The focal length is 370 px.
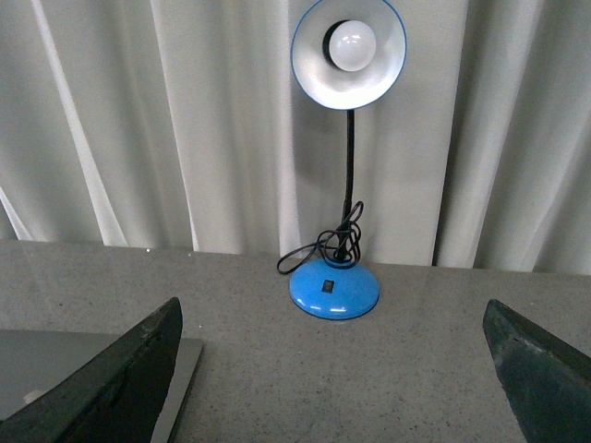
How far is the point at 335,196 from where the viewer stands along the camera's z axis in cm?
61.2

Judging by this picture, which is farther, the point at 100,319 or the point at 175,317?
the point at 100,319

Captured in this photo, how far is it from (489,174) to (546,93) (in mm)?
126

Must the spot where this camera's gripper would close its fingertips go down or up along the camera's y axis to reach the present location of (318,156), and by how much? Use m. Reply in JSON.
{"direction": "up", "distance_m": 0.130}

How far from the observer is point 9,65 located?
0.550 meters

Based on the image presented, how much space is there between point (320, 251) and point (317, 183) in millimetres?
110

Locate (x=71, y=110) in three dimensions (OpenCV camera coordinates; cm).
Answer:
(-33.1, -17.1, 53.7)

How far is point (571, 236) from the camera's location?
0.594 metres

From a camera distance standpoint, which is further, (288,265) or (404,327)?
(288,265)

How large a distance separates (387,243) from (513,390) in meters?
0.543

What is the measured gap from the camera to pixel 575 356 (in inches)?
2.97

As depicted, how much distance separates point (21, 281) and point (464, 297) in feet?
2.285

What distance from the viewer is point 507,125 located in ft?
1.630

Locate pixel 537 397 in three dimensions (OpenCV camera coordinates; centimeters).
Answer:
(5.3, 3.8, 8.0)

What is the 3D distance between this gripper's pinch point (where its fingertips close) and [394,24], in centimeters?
34.4

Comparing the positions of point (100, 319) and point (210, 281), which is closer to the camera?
point (100, 319)

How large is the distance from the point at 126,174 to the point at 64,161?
0.424 feet

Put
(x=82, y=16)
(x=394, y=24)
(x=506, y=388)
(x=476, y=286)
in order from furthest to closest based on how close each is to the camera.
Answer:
(x=476, y=286)
(x=82, y=16)
(x=394, y=24)
(x=506, y=388)

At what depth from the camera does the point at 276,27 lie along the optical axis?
47.6cm

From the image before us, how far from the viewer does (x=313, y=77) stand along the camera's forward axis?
39.3 centimetres

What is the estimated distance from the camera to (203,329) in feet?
1.633

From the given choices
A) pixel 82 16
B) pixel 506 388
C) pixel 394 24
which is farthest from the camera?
pixel 82 16

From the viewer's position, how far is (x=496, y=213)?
0.599 m

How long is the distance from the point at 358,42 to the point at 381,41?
0.024 metres

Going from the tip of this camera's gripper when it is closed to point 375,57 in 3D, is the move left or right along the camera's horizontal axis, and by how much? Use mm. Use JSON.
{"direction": "right", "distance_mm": 74}

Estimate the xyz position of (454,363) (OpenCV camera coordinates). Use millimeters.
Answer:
(195, 168, 449)

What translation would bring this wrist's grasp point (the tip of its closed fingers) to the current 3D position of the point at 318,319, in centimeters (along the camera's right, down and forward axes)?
(2.3, 10.8, 41.5)
